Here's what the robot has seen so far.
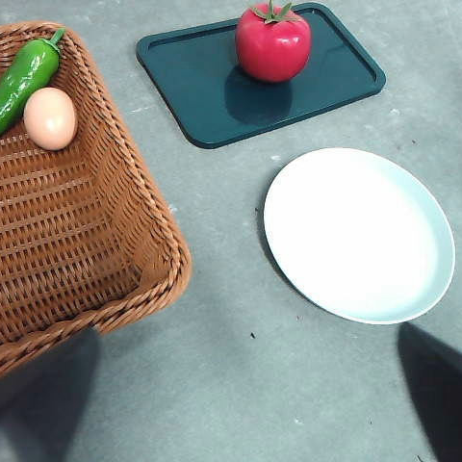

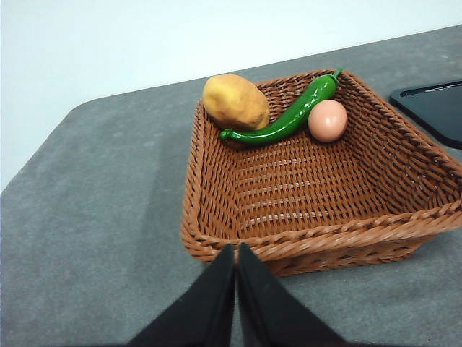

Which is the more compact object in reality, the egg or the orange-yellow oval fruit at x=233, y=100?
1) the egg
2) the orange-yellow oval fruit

1

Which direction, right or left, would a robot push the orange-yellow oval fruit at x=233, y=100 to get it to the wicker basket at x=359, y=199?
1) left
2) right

2

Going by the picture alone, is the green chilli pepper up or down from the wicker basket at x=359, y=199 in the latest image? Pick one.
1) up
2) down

1

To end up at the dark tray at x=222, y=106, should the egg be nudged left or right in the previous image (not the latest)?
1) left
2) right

2

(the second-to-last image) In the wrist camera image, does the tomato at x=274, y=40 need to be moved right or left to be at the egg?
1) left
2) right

1

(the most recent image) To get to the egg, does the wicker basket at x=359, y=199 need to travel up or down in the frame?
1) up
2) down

1

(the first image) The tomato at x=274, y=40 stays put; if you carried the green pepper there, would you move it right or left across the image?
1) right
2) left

1

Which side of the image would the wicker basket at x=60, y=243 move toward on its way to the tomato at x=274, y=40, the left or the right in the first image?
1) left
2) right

2

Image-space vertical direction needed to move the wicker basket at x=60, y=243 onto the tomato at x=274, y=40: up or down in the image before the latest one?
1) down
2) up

2

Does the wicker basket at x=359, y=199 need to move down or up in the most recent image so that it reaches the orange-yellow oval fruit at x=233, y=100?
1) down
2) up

2

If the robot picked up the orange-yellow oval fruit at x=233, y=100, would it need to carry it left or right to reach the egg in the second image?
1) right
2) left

1

